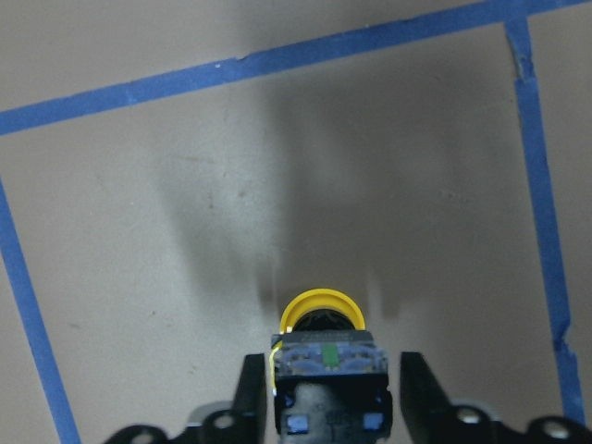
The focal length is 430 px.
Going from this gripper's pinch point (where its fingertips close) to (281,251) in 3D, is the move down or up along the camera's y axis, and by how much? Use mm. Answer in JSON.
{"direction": "up", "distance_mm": 45}

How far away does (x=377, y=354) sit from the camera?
0.445 ft

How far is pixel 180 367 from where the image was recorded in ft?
0.681

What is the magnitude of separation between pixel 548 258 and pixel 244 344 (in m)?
0.149

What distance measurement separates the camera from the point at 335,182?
19.7 cm

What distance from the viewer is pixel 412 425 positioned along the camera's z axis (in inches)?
5.39

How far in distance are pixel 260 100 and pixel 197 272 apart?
8.5 centimetres

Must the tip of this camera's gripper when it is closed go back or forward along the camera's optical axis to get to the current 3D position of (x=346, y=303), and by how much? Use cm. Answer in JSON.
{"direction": "forward", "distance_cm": 3.8}

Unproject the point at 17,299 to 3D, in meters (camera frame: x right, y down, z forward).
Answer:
(-0.134, 0.036, 0.203)

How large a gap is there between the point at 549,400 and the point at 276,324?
140 millimetres

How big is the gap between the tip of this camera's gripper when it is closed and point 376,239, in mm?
68

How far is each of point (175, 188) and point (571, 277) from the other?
0.190 meters

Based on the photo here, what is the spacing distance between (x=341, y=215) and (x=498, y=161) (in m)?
0.075

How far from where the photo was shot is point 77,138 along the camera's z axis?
0.637 ft

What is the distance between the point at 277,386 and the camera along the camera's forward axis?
128 mm

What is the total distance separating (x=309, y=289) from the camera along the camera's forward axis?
203 millimetres

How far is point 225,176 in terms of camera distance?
19.7 cm

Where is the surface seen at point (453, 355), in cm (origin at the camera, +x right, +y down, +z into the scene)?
(7.5, 6.4, 20.7)

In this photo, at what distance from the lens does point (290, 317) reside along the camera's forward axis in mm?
199

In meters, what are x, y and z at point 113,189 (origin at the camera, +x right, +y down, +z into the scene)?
(-0.085, -0.016, 0.197)

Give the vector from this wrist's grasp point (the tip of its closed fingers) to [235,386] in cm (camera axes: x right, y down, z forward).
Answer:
(-4.3, 2.2, 4.8)

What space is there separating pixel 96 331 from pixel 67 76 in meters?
0.119
